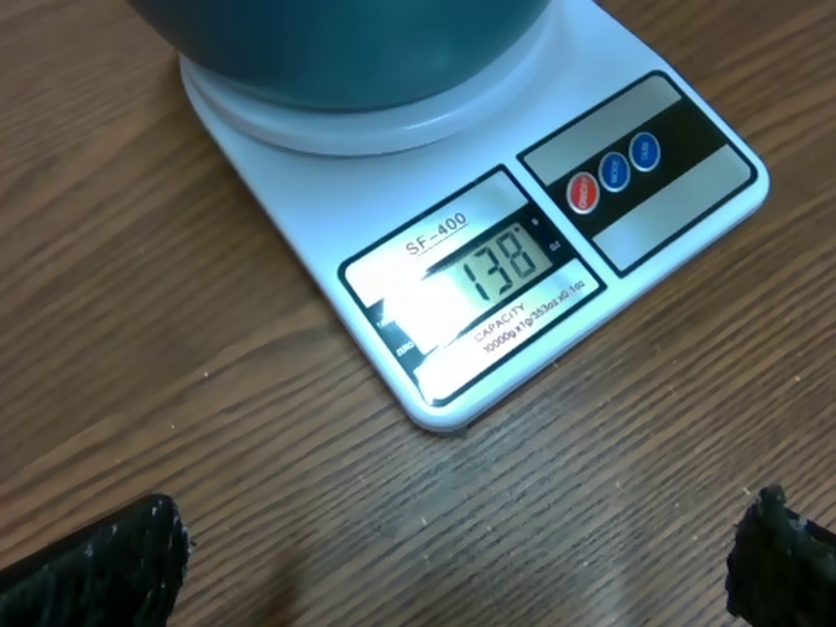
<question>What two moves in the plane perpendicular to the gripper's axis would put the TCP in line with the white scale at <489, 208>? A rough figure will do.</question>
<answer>1 centimetre to the right; 2 centimetres up</answer>
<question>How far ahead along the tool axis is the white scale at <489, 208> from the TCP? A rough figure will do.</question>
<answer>about 12 centimetres</answer>
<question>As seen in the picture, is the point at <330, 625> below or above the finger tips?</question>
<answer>below</answer>
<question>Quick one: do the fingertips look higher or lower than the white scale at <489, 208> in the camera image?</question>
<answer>lower</answer>
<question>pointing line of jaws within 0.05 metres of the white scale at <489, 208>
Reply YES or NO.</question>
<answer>YES</answer>
